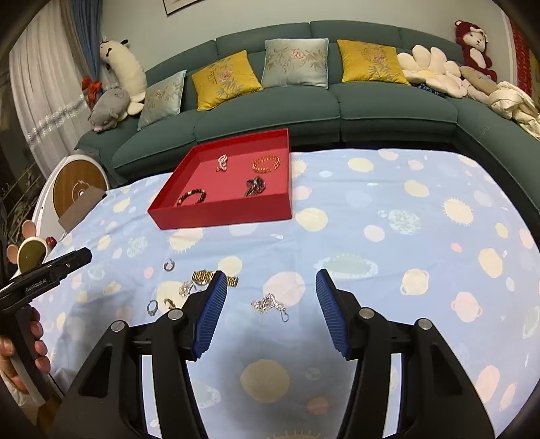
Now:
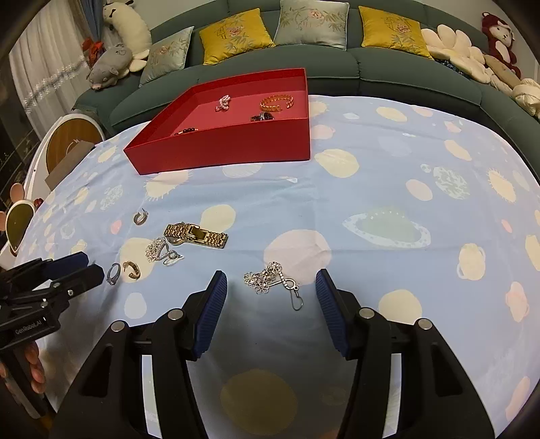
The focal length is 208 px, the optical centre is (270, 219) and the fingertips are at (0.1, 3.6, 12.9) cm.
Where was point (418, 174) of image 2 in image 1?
[375, 219]
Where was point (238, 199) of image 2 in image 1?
[243, 252]
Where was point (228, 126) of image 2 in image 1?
[231, 200]
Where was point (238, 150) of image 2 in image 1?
[239, 214]
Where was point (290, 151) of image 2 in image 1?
[277, 214]
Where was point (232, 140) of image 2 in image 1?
[234, 209]
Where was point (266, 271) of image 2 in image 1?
[264, 299]
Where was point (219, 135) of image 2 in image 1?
[225, 205]
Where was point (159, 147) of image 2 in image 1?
[178, 211]
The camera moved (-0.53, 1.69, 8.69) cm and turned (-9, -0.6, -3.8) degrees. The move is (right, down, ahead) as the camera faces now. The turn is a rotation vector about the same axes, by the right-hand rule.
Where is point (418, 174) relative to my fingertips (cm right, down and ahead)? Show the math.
Match in image 1: (375, 219)
Lens distortion: too large to triangulate
Depth ~ 17.4 cm
Right of the camera ~ 15.5 cm
Down from the camera ~ -4.7 cm
Offset = (right, down, depth) - fingertips = (15.5, -4.7, 17.4) - (0.1, 3.6, 12.9) = (15.4, -8.3, 4.5) cm
Between the fingers? no
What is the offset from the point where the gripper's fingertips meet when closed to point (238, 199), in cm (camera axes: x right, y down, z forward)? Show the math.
Match in image 1: (243, 252)
Lens distortion: too large to triangulate
Depth ~ 18.9 cm
Right of the camera = (x - centre x) * depth / focal length = (238 - 270) * 18.9 / 208 = -2.9 cm
Down from the camera = (y - centre y) * depth / focal length = (199 - 219) * 18.9 / 208 = -1.8 cm
Offset = (right, down, depth) - fingertips = (-2.9, -1.8, 18.9) - (0.1, 3.6, 12.9) = (-3.0, -5.4, 6.0) cm
Between the fingers? no
